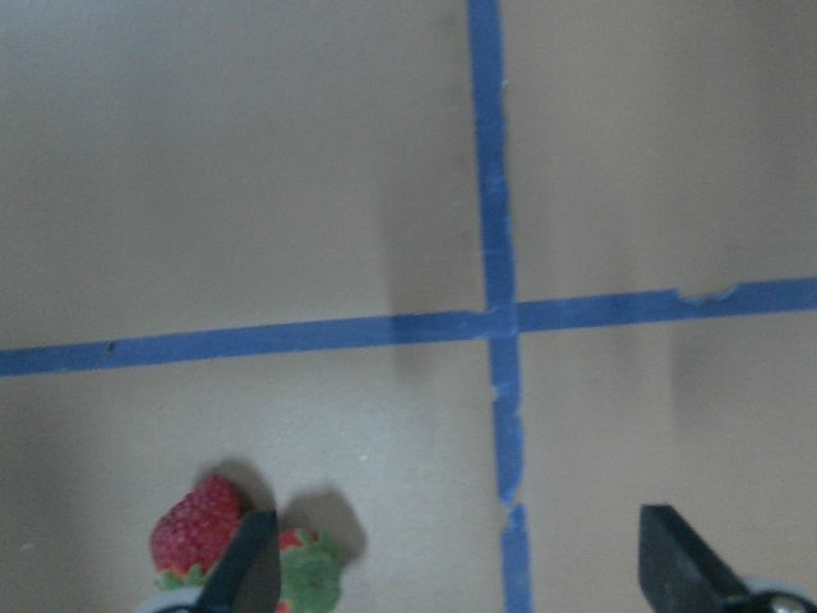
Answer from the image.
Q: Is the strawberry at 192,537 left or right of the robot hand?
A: Left
